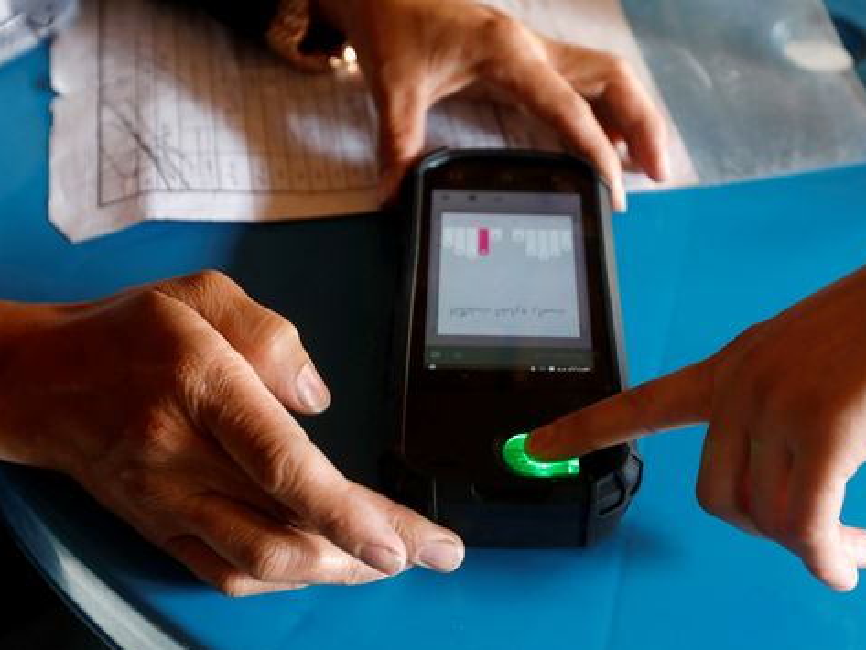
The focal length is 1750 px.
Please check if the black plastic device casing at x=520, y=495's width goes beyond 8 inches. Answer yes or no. No.
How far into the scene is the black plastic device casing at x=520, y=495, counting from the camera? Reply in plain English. The black plastic device casing at x=520, y=495 sits about 25.8 inches away.
